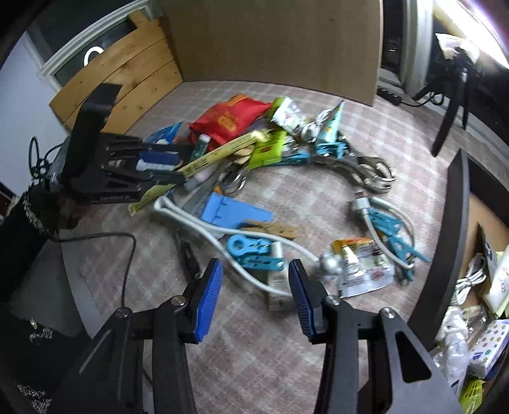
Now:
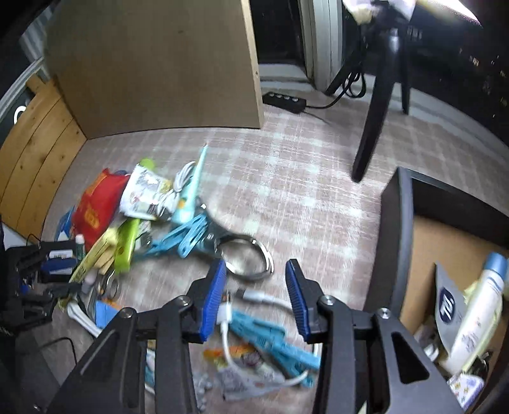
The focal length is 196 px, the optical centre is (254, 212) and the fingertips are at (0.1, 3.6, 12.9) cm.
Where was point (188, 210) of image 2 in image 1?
[333, 136]
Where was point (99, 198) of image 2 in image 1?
[238, 110]
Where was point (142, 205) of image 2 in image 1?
[291, 123]
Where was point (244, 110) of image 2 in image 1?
[363, 90]
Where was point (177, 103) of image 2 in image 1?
[308, 69]
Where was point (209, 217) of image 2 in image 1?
[348, 145]
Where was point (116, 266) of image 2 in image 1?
[253, 162]
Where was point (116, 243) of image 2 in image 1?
[262, 143]
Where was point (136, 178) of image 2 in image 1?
[287, 104]
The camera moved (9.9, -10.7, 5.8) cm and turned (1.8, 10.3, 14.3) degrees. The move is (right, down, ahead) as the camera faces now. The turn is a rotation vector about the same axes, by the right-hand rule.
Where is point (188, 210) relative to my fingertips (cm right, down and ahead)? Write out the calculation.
In image 1: (333, 136)
Lens distortion: too large to triangulate
Estimated depth ≈ 18.6 cm
Right of the camera ≈ -6.5 cm
Down from the camera ≈ -0.1 cm
From the fingertips = (right, down, depth) - fingertips = (-6.5, -0.1, 18.6) - (0.1, 3.6, 12.9) = (-6.6, -3.7, 5.7) cm
Would the fingertips close on that exact spot? no
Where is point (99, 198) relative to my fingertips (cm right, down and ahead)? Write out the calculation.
In image 1: (238, 110)
Lens distortion: too large to triangulate
Estimated depth ≈ 19.2 cm
Right of the camera ≈ -19.9 cm
Down from the camera ≈ -1.8 cm
From the fingertips = (right, down, depth) - fingertips = (-19.9, -1.8, 19.2) - (0.1, 3.6, 12.9) = (-20.0, -5.4, 6.3) cm
Would the fingertips close on that exact spot? no
